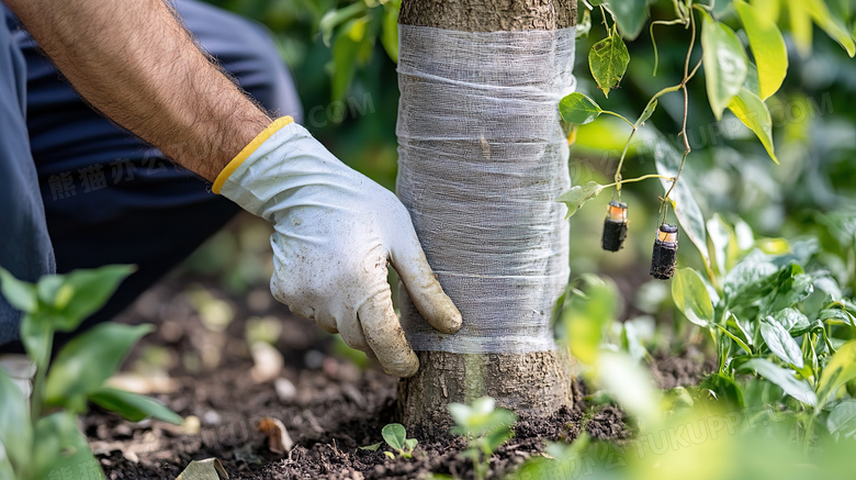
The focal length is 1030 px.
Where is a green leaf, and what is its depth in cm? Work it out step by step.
Position in the image: (89, 363)
Edge pixels: (46, 403), (150, 325)
Size in pixels = √((150 - 46)² + (403 - 325)²) = 130 px
Real size ≈ 7.3 cm
Depth = focal length × real size / size in pixels = 1030 × 7.3 / 130 = 57.8 cm
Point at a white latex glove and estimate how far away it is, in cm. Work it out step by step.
Position in the image: (337, 244)
Edge pixels: (254, 141), (418, 367)
Size in pixels = √((418 - 254)² + (367 - 141)²) = 279 px
Real size ≈ 21.8 cm
Depth = focal length × real size / size in pixels = 1030 × 21.8 / 279 = 80.5 cm
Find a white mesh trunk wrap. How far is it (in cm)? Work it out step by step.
Position in the image: (486, 179)
Edge pixels: (480, 34), (495, 350)
Size in pixels = √((495 - 480)² + (350 - 34)²) = 316 px
Real size ≈ 24.3 cm
Depth = focal length × real size / size in pixels = 1030 × 24.3 / 316 = 79.2 cm
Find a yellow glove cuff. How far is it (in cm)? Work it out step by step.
Position in the image: (249, 151)
Edge pixels: (211, 188), (290, 116)
Size in pixels = √((290 - 211)² + (188 - 116)²) = 107 px
Real size ≈ 8.5 cm
Depth = focal length × real size / size in pixels = 1030 × 8.5 / 107 = 81.8 cm
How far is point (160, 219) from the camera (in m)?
1.105
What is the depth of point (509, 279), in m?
0.800
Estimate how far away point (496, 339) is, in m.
0.805
